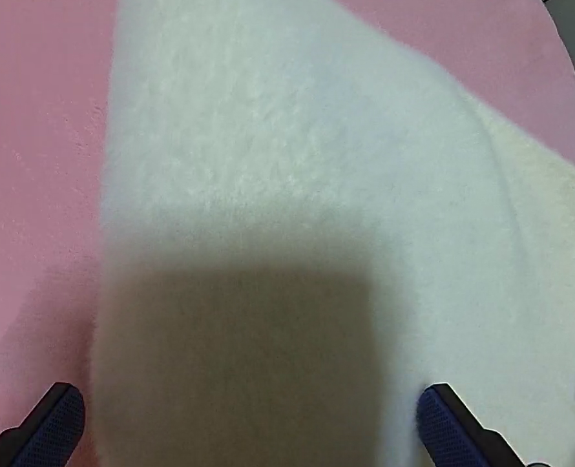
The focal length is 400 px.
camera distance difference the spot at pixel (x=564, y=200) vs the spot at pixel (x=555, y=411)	1.3 inches
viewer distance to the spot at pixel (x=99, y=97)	5.7 inches
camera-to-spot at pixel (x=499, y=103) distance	10.8 inches
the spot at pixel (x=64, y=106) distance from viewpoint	5.5 inches
